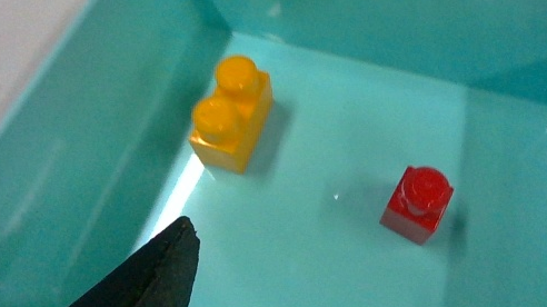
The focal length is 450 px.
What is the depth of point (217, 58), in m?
0.343
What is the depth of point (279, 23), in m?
0.335
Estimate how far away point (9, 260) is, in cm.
22.5
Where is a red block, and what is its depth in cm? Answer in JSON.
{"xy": [417, 201], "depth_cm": 24.4}
